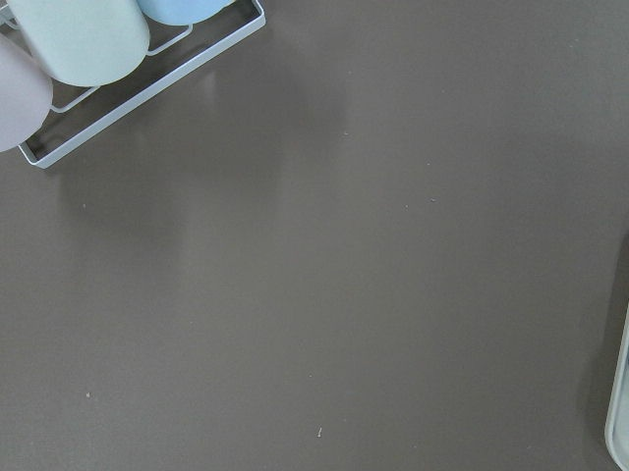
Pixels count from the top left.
Operator: Distance of the spot at (324, 287) from the lens?
Robot: About 14.6 inches.
Operator: Distance of the spot at (372, 415) from the lens?
Robot: About 14.3 inches.
Operator: Distance of the spot at (8, 222) from the lens?
Robot: About 14.8 inches.
Operator: Distance of the spot at (513, 80) from the lens?
Robot: About 15.0 inches.
